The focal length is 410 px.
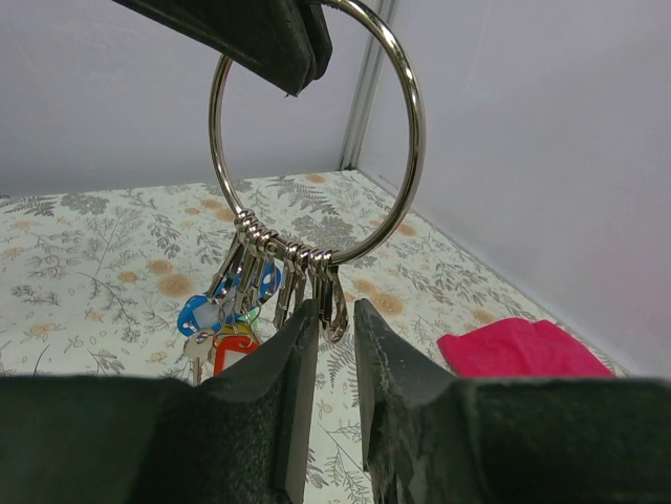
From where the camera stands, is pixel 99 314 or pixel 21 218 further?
pixel 21 218

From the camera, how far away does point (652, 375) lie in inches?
21.38

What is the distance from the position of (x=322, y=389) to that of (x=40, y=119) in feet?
1.806

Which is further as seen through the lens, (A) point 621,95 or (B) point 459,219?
(B) point 459,219

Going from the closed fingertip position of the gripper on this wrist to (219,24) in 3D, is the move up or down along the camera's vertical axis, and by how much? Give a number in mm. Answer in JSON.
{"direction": "up", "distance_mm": 86}

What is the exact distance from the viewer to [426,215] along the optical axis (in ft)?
2.668

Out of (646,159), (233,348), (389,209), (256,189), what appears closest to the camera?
(233,348)

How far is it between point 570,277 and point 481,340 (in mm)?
222

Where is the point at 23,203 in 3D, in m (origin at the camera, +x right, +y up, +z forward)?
(-0.425, 0.072, 0.546)

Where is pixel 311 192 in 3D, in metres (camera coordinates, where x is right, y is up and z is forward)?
(-0.051, 0.119, 0.764)

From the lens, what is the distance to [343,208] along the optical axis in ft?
2.430

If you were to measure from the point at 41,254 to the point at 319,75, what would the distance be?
487 mm

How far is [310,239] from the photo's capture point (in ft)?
2.067

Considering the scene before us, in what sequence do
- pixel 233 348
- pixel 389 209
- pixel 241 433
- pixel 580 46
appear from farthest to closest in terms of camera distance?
pixel 389 209 → pixel 580 46 → pixel 233 348 → pixel 241 433

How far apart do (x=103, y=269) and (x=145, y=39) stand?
1.155 ft

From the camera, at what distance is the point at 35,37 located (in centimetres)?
52.6

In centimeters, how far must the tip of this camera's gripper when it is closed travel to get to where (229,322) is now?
4.7

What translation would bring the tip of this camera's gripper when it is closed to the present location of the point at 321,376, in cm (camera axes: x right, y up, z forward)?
(-1.8, -10.5, 27.5)

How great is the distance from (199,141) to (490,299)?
55.8cm

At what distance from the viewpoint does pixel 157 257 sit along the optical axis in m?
0.517

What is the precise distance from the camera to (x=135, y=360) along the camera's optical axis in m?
0.388

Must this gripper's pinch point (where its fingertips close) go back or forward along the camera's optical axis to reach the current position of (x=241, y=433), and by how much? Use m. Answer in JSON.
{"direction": "back", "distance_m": 0.103}

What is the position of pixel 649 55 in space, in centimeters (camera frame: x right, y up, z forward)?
(37.1, 24.1, 48.6)

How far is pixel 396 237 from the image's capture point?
2.285 ft

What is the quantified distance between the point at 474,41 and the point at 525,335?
0.472m

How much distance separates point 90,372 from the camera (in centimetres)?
36.8

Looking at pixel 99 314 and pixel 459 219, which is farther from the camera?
pixel 459 219
